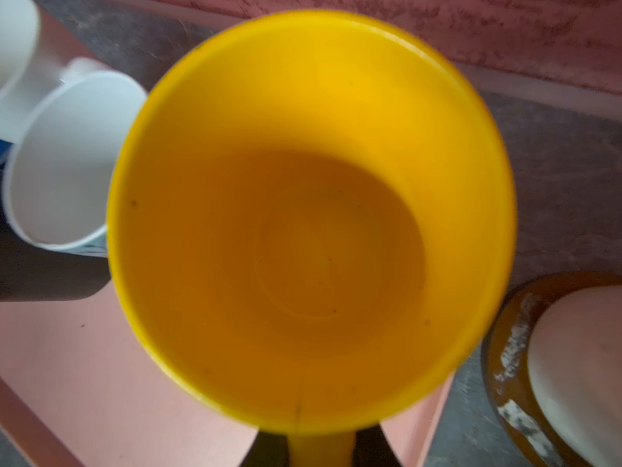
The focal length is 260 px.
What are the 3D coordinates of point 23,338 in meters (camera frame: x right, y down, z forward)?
(-0.255, 0.087, 0.237)

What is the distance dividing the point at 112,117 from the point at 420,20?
22.4 cm

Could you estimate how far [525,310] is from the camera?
0.149 m

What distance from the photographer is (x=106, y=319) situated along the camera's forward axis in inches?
8.72

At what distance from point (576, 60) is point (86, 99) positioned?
0.304 meters

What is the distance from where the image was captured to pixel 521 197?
172mm

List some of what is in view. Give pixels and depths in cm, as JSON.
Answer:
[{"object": "white mug", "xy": [74, 164], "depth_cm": 14.4}]

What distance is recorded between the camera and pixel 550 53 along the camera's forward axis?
0.180m

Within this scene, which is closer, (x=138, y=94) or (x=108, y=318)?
(x=138, y=94)

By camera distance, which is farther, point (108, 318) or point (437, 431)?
point (108, 318)

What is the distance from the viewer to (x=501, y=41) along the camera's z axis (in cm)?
18.7

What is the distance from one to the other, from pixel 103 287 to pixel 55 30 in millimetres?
174

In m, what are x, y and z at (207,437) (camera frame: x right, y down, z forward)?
(-0.071, 0.131, 0.185)

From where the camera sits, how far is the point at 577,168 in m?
0.167

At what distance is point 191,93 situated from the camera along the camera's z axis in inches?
2.54

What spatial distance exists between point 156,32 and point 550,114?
14.63 inches

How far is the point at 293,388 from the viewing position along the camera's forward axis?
2.66 inches
